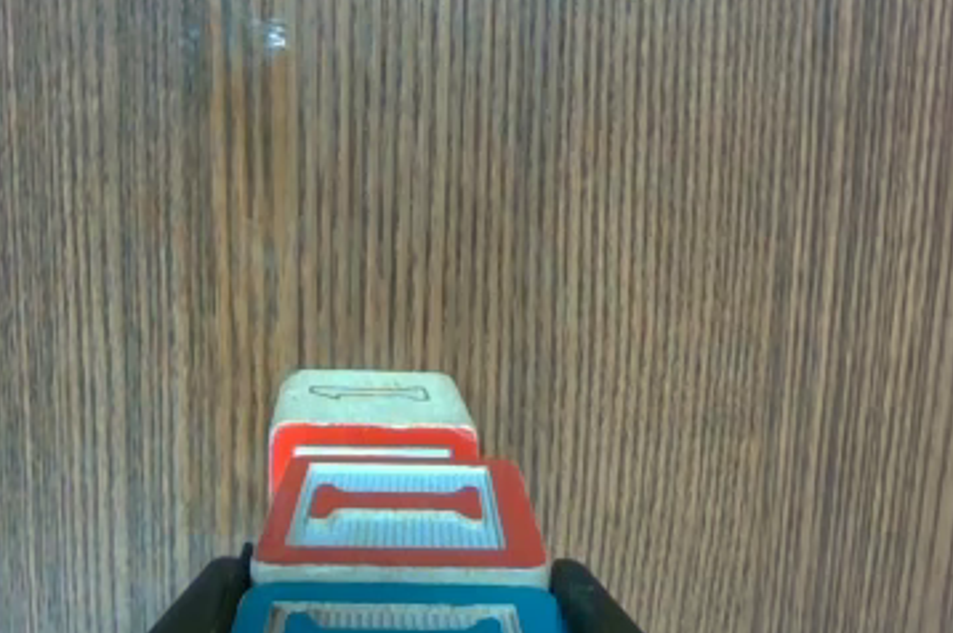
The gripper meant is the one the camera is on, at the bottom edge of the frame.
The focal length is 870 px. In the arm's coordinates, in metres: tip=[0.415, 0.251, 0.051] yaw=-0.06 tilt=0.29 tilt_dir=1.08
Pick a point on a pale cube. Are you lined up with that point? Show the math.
Pale cube: at (371, 394)
Where the gripper would land: (364, 427)
Error right in the picture ≈ 0.000 m
Error up in the picture ≈ 0.010 m
Picture right, in the arm's axes = (cos(yaw), sin(yaw)) = (cos(-0.06), sin(-0.06)) = (0.998, -0.060)
Picture up, in the arm's axes = (-sin(yaw), cos(yaw)) = (0.060, 0.998)
Move = error right * picture right + error up * picture up = 0.000 * (0.998, -0.060) + 0.010 * (0.060, 0.998) = (0.001, 0.010) m
Goal = tip + move = (0.415, 0.251) + (0.001, 0.010) = (0.416, 0.261) m
Distance to move = sqrt(0.001^2 + 0.010^2) = 0.010 m
Lined up (within 0.02 m)? 0.010 < 0.02, so yes
